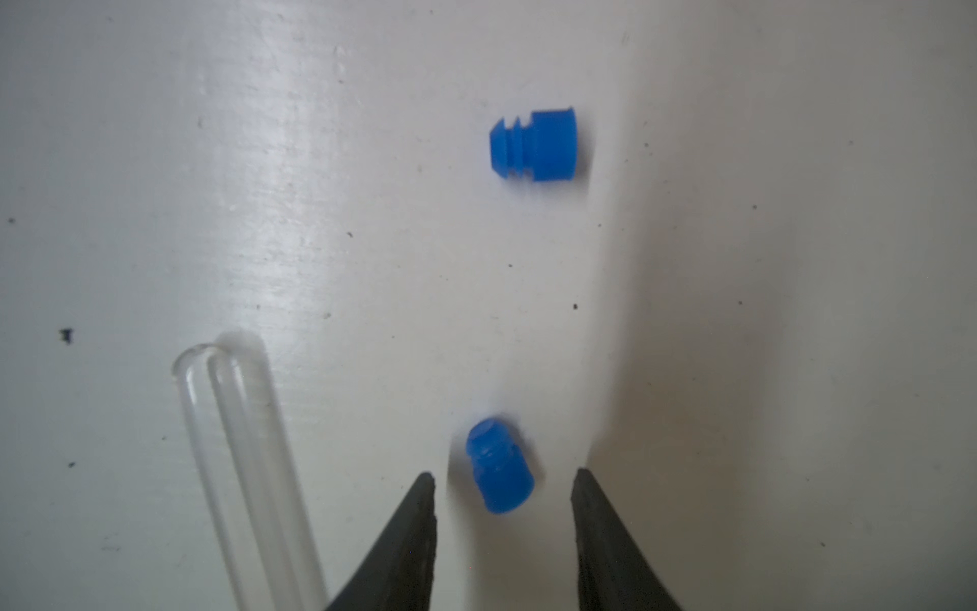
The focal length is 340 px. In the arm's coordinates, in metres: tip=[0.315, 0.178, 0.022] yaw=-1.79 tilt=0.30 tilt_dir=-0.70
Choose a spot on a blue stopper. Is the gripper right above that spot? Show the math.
Blue stopper: pixel (499, 469)
Where the gripper would land: (495, 478)
Offset right in the picture: about 0.002 m
Offset up in the picture: about 0.002 m
Picture right, in the arm's axes = (cos(yaw), sin(yaw)) = (cos(-1.79), sin(-1.79)) = (-0.217, -0.976)
Picture up, in the arm's axes = (-sin(yaw), cos(yaw)) = (0.976, -0.217)
Move = offset right * picture right + offset up * picture up = 0.002 * (-0.217, -0.976) + 0.002 * (0.976, -0.217) = (0.002, -0.002) m
Target = tip + move = (0.315, 0.178) + (0.002, -0.002) = (0.317, 0.176) m
Length of the move = sqrt(0.002^2 + (-0.002)^2) = 0.003 m
Lined up (within 0.02 m)? 0.003 < 0.02, so yes
